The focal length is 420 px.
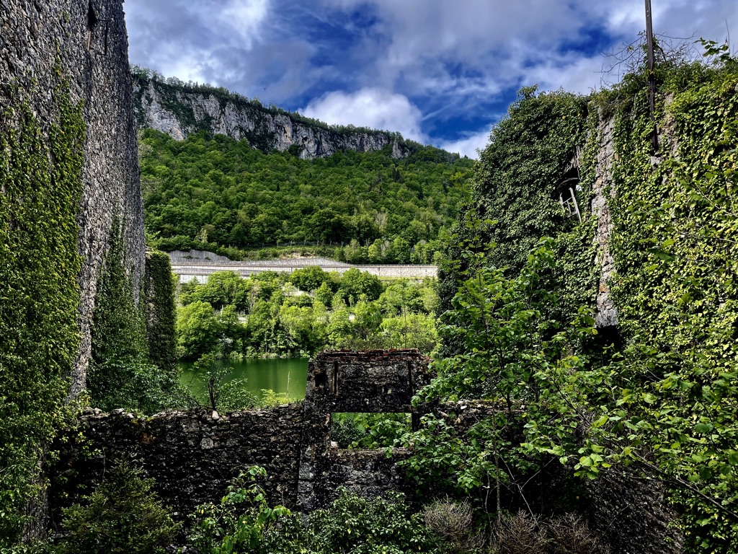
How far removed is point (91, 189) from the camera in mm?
7066

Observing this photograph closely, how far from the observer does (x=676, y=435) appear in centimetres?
327

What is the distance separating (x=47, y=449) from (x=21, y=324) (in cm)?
211

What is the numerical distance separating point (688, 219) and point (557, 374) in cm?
287

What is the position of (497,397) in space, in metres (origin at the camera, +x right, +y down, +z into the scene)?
(1.92, 1.79, 6.25)

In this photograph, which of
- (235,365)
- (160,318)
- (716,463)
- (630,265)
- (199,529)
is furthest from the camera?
(235,365)

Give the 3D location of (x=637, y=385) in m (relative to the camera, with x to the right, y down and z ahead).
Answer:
(3.45, 1.39, 5.39)

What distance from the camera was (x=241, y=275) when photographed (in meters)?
54.5

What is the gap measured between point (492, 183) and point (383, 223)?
178 feet

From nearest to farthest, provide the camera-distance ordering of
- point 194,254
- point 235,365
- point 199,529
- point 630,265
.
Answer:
point 199,529, point 630,265, point 235,365, point 194,254

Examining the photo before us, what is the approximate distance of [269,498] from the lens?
263 inches

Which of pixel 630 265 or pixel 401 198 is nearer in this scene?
pixel 630 265

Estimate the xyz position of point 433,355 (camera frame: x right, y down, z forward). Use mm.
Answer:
(2208, 2677, 14352)

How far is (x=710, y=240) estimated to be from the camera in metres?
5.05

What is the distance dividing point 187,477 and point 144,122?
76.5m

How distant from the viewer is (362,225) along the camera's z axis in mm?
66000

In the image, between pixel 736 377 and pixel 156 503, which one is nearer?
pixel 736 377

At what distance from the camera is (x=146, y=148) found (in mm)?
30297

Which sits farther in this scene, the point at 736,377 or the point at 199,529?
the point at 199,529

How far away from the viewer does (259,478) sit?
267 inches

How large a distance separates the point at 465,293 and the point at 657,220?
123 inches

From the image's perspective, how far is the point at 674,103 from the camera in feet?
19.5

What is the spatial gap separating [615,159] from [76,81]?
872 centimetres
